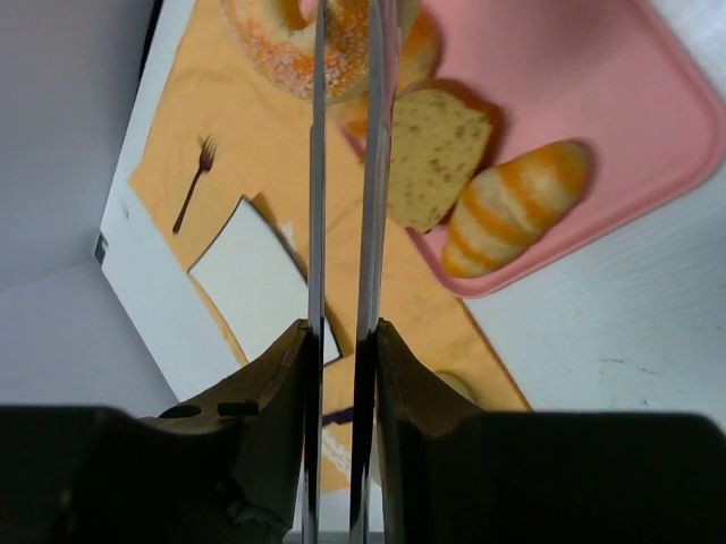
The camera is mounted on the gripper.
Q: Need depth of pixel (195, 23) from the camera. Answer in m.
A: 0.486 m.
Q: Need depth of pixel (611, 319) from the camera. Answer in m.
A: 0.313 m.
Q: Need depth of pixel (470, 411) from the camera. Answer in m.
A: 0.073 m.
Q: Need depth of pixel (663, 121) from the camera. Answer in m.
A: 0.253 m.
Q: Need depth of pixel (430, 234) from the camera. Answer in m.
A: 0.383 m.
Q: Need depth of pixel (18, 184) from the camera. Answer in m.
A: 0.667 m.
